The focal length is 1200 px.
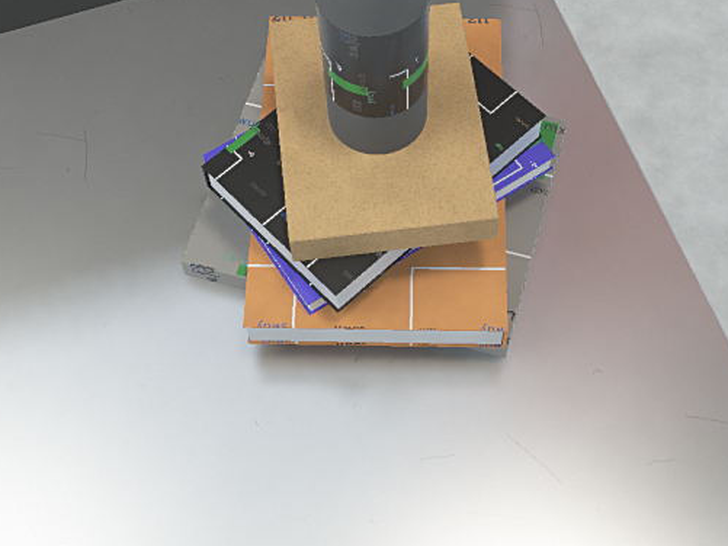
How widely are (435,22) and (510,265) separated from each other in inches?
6.46

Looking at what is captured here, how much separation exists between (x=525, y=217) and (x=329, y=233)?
0.17m

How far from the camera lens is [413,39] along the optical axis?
623 millimetres

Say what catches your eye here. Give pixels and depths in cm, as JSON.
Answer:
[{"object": "box", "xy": [387, 186], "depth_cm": 70.0}]

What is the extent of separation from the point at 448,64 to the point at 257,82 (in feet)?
0.56

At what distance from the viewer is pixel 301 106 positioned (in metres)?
0.73

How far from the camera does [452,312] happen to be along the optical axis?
0.74m

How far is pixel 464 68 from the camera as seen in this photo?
73.5 cm

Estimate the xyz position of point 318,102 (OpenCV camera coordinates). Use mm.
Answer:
(-27, -104, 728)

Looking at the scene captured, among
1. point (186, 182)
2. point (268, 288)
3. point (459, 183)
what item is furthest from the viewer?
point (186, 182)

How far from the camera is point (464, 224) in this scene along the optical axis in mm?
692

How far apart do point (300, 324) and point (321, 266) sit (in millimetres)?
48

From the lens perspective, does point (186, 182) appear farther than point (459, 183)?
Yes

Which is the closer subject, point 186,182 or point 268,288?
point 268,288

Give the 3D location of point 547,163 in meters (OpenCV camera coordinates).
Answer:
(0.119, -0.071, 0.772)

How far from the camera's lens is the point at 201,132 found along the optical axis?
2.818 ft

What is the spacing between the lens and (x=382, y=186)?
701 mm

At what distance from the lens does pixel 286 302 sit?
2.446ft
